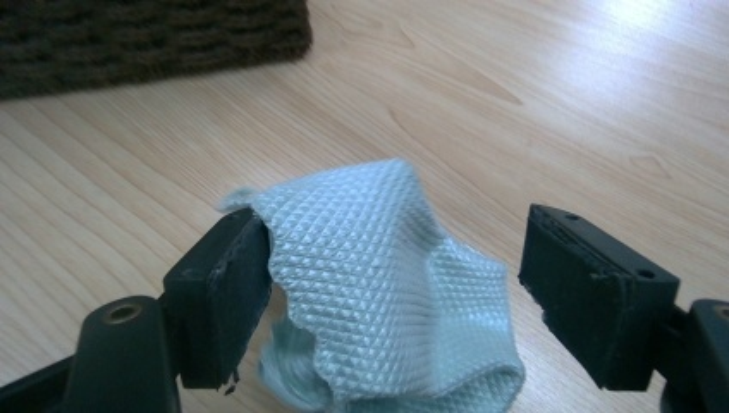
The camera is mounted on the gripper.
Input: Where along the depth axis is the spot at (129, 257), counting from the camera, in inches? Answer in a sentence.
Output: From the look of it, the spot at (129, 257) is 6.5 in from the camera.
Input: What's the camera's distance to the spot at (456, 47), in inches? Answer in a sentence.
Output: The distance from the camera to the spot at (456, 47) comes out to 9.0 in.
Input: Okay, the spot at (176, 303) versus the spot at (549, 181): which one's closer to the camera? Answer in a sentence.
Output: Of the spot at (176, 303) and the spot at (549, 181), the camera is closer to the spot at (176, 303).
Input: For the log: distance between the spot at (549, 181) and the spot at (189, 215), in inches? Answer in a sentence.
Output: The Euclidean distance from the spot at (549, 181) to the spot at (189, 215) measures 7.0 in.
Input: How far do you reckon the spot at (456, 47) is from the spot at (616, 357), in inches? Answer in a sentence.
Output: Going straight from the spot at (456, 47) to the spot at (616, 357) covers 8.0 in.
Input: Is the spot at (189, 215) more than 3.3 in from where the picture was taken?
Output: yes
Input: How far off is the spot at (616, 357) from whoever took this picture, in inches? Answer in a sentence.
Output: From the lens, the spot at (616, 357) is about 2.7 in away.
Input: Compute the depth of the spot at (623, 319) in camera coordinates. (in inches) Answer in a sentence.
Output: From where the picture was taken, the spot at (623, 319) is about 2.6 in away.
